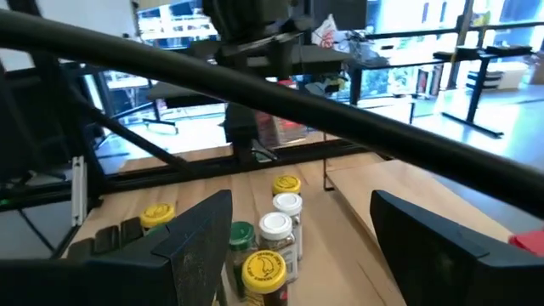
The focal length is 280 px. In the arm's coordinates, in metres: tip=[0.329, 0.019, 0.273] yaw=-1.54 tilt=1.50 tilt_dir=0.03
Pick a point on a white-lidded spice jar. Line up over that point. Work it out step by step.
White-lidded spice jar: pixel (278, 241)
Going straight down, the gripper lands: below the image
Error right in the image ≈ -0.020 m
Error up in the image ≈ 0.189 m
Image right, in the arm's axes = (cos(yaw), sin(yaw)) = (cos(-1.54), sin(-1.54)) = (0.031, -1.000)
Image up, in the arm's axes = (-sin(yaw), cos(yaw)) = (1.000, 0.031)
Move = error right * image right + error up * image up = -0.020 * (0.031, -1.000) + 0.189 * (1.000, 0.031) = (0.188, 0.026) m
Target = tip + move = (0.329, 0.019) + (0.188, 0.026) = (0.517, 0.045) m
Length of the move = sqrt(0.188^2 + 0.026^2) = 0.190 m
Lined up to begin with (within 0.02 m)? 0.190 >= 0.02, so no
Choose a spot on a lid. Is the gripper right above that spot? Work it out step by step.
Lid: pixel (263, 268)
Going straight down, the gripper lands: below the image
Error right in the image ≈ -0.035 m
Error up in the image ≈ 0.129 m
Image right, in the arm's axes = (cos(yaw), sin(yaw)) = (cos(-1.54), sin(-1.54)) = (0.031, -1.000)
Image up, in the arm's axes = (-sin(yaw), cos(yaw)) = (1.000, 0.031)
Move = error right * image right + error up * image up = -0.035 * (0.031, -1.000) + 0.129 * (1.000, 0.031) = (0.128, 0.039) m
Target = tip + move = (0.329, 0.019) + (0.128, 0.039) = (0.457, 0.058) m
Length of the move = sqrt(0.128^2 + 0.039^2) = 0.134 m
Lined up (within 0.02 m)? 0.134 >= 0.02, so no
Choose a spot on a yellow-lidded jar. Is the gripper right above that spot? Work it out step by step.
Yellow-lidded jar: pixel (286, 182)
Going straight down, the gripper lands: below the image
Error right in the image ≈ -0.006 m
Error up in the image ≈ 0.305 m
Image right, in the arm's axes = (cos(yaw), sin(yaw)) = (cos(-1.54), sin(-1.54)) = (0.031, -1.000)
Image up, in the arm's axes = (-sin(yaw), cos(yaw)) = (1.000, 0.031)
Move = error right * image right + error up * image up = -0.006 * (0.031, -1.000) + 0.305 * (1.000, 0.031) = (0.305, 0.015) m
Target = tip + move = (0.329, 0.019) + (0.305, 0.015) = (0.634, 0.034) m
Length of the move = sqrt(0.305^2 + 0.015^2) = 0.305 m
Lined up (within 0.02 m)? 0.305 >= 0.02, so no
